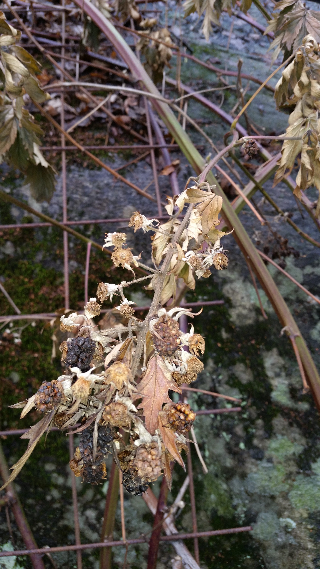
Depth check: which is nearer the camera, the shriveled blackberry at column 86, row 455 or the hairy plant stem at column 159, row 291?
The shriveled blackberry.

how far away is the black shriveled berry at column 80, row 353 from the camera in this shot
About 183 millimeters.

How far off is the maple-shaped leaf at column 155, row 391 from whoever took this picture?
About 184 millimeters.

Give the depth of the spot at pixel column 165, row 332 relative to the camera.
About 175 millimeters.

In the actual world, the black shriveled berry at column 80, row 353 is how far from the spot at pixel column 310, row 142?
About 188 millimeters.

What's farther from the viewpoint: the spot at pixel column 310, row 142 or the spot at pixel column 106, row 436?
The spot at pixel column 310, row 142.

